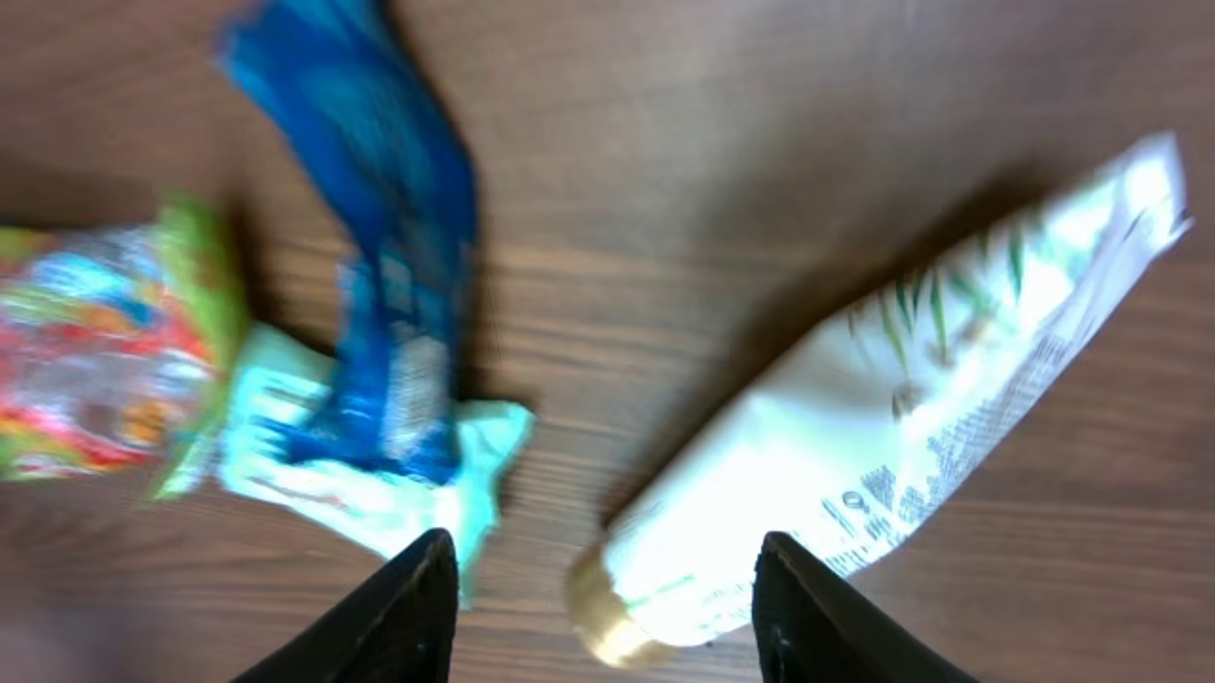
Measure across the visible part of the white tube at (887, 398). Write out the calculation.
Physical size ~ 5.4 cm
Edge pixels: (821, 324), (960, 480)
Apparent size = sqrt((960 - 821)**2 + (480 - 324)**2) = 209 px
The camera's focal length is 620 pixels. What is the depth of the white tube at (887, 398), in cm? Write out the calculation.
Distance from the camera = focal length * physical size / apparent size = 620 * 5.4 / 209 = 16.0 cm
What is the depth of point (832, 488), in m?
0.163
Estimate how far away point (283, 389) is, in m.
0.228
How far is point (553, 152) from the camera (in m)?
0.199
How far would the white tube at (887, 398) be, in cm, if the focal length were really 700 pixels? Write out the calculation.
Distance from the camera = focal length * physical size / apparent size = 700 * 5.4 / 209 = 18.1 cm
